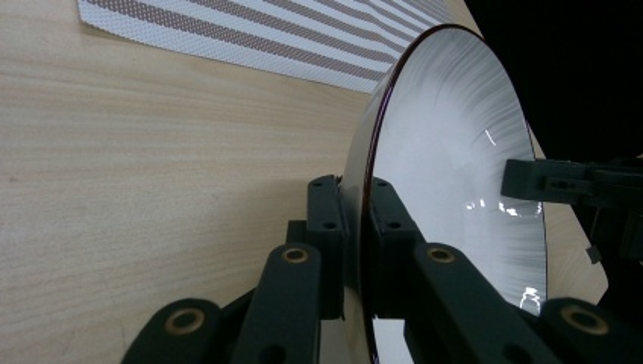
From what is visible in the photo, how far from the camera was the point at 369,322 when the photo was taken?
0.245 feet

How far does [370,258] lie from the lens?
0.080 metres

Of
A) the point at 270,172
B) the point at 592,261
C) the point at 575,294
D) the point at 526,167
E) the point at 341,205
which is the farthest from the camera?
the point at 592,261

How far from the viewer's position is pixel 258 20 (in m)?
0.208

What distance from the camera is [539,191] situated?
19.7 centimetres

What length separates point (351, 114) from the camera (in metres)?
0.231

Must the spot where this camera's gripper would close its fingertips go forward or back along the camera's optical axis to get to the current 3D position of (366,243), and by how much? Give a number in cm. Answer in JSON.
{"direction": "back", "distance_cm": 3.2}

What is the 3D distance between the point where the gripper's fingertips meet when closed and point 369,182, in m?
0.030

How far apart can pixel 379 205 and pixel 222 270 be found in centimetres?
8.0

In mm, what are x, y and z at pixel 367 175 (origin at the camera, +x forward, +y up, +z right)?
(85, 2, 12)

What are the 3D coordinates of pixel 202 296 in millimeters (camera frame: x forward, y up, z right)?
(126, -44, -46)

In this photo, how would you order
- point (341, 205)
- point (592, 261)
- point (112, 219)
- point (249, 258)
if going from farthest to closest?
point (592, 261) → point (249, 258) → point (112, 219) → point (341, 205)

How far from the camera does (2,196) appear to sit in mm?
101

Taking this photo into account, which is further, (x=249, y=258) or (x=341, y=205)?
(x=249, y=258)

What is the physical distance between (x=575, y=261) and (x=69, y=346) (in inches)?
19.03

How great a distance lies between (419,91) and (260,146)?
8.5cm

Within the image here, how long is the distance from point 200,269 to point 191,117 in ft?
0.229

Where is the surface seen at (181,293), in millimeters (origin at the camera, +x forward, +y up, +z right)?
(122, -41, -52)

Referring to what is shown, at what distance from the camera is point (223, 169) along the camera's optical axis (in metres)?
0.153

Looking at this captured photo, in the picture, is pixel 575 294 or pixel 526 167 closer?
pixel 526 167

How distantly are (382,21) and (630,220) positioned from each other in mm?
253

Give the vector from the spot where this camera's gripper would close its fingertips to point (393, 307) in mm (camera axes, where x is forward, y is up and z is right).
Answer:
(-36, -22, 7)

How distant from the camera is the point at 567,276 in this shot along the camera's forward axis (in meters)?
0.361

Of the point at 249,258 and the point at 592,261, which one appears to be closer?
the point at 249,258

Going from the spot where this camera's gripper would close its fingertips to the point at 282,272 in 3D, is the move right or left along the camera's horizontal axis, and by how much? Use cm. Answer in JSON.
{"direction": "left", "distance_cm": 1.7}

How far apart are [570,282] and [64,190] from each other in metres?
0.453

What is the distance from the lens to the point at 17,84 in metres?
0.115
